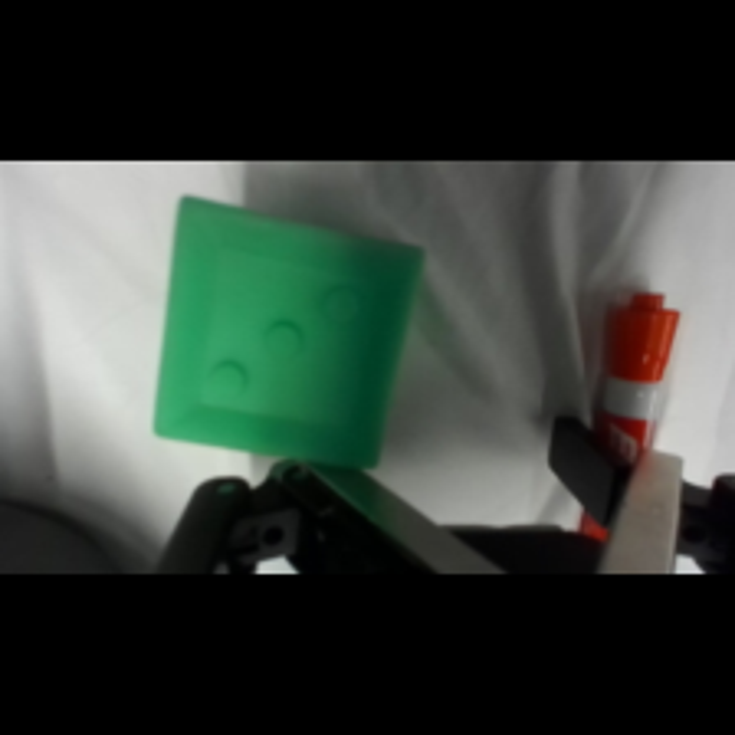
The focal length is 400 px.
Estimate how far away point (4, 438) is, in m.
0.152
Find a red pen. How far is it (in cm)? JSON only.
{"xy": [641, 333], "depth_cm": 13.8}
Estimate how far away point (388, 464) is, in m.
0.157
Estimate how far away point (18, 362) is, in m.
0.146
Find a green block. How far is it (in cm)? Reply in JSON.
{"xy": [283, 339], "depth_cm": 10.0}
